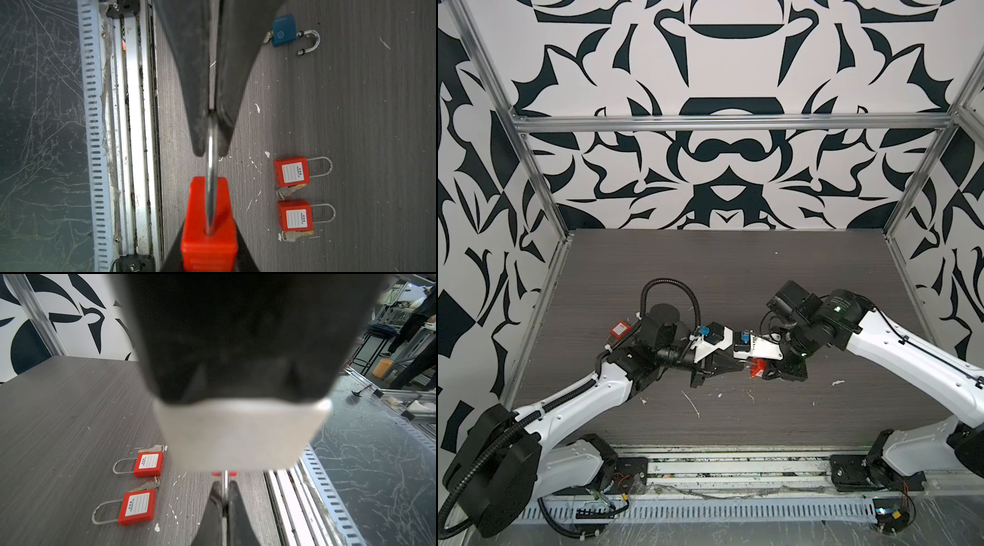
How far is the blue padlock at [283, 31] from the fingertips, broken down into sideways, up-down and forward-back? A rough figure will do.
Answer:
Right: 5 inches / up: 5 inches / forward: 9 inches
